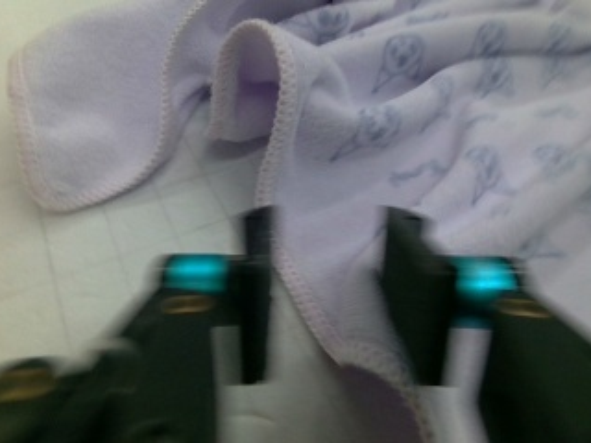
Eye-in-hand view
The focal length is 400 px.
- How far is the surface at (316, 211) from me, looking through this camera? (in m) Digits only.
= 0.134
- how far apart the surface at (316, 211) and the cloth at (342, 268)
(in m) Digits only.
= 0.024
- From this vantage point, how far off is the surface at (246, 281)? (in m) Digits only.
= 0.076
- Find the distance between the cloth at (342, 268) and the camera. (in m) Digits only.
= 0.119
- Estimate, in the real 3D scene, the distance from the surface at (192, 32) to the surface at (368, 185). (in m) Digits only.
= 0.094
- Checking: how far is the surface at (368, 185) from my camera right now? (in m) Digits only.
= 0.145
- How far off is the surface at (192, 32) from whoever took this picture? (in m) Digits only.
= 0.160
